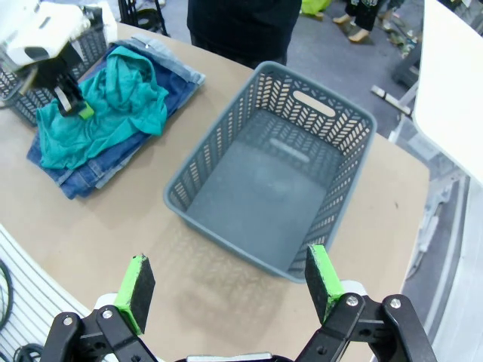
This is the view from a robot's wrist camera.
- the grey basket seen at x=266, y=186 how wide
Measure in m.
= 0.220
